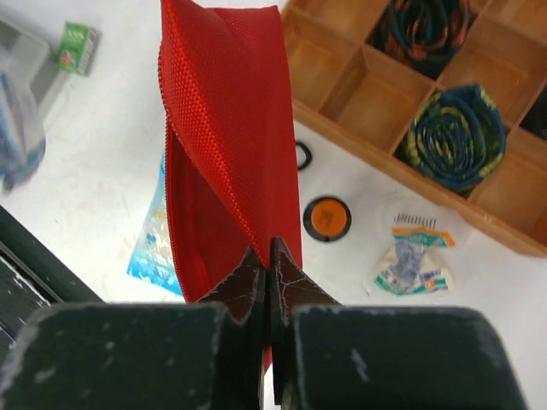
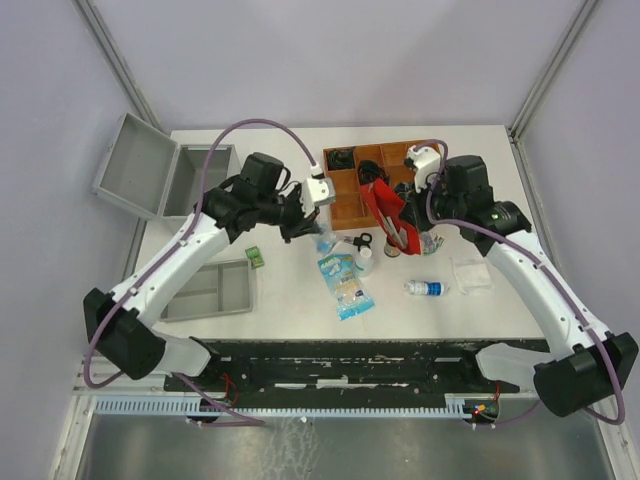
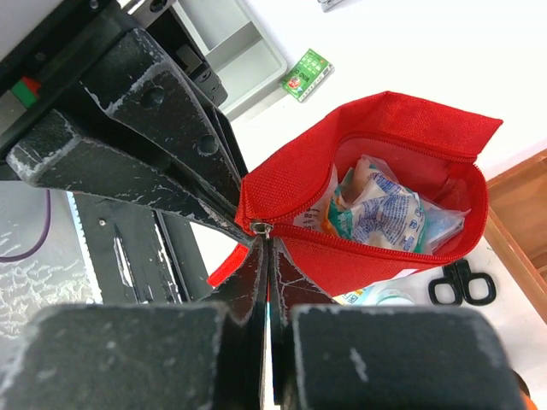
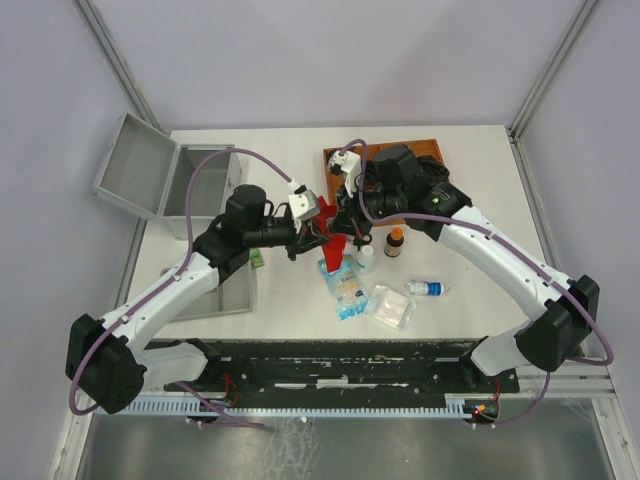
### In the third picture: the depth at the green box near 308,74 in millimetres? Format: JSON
{"value_mm": 401}

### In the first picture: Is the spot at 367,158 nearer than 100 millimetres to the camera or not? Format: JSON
{"value": false}

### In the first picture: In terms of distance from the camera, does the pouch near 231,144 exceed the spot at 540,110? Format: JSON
{"value": false}

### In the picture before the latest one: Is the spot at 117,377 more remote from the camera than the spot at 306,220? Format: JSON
{"value": false}

